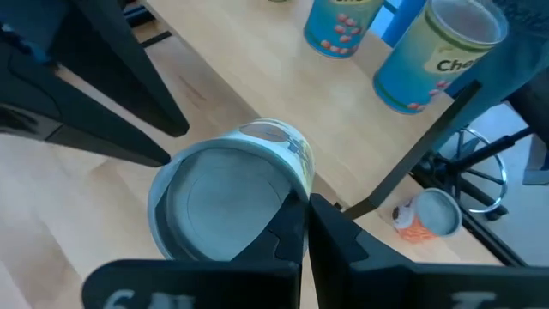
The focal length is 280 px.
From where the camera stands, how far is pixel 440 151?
1396mm

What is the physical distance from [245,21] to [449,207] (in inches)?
13.71

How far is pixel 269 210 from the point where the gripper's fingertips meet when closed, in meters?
0.015

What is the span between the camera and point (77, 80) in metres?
0.405

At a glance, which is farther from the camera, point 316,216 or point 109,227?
point 109,227

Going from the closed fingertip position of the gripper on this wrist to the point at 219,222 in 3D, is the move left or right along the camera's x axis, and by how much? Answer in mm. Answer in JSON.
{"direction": "left", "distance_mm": 35}

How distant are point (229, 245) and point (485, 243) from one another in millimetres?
457

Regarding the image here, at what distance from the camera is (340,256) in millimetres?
63

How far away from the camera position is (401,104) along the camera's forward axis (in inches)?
11.30

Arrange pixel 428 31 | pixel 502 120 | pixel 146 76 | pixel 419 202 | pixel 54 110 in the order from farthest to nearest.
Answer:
1. pixel 502 120
2. pixel 419 202
3. pixel 428 31
4. pixel 146 76
5. pixel 54 110

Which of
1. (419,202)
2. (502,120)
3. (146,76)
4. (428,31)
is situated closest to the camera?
(146,76)

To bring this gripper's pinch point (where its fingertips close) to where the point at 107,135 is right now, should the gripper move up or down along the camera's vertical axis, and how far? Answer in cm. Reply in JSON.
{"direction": "up", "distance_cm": 2.6}

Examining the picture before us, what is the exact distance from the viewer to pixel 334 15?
10.57 inches

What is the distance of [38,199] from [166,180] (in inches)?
13.12

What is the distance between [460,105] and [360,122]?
9.9 cm

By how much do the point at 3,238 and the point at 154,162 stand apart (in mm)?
345

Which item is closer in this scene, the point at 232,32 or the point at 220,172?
the point at 220,172

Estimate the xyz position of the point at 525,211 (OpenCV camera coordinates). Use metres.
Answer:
(1.259, 0.272, 1.391)

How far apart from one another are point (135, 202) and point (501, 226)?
5.309 feet

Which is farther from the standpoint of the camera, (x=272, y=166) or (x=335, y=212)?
(x=272, y=166)

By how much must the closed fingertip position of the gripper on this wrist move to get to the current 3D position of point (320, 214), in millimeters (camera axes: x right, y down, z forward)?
(3, -2, -25)

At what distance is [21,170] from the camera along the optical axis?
34.1 centimetres

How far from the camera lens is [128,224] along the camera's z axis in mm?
337

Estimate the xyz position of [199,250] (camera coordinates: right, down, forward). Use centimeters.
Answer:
(-3.4, 4.0, 12.0)

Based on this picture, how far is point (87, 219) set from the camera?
331 mm

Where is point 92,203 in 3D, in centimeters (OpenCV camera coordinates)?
(-22.8, 5.7, 33.9)

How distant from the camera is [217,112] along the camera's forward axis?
42.6cm
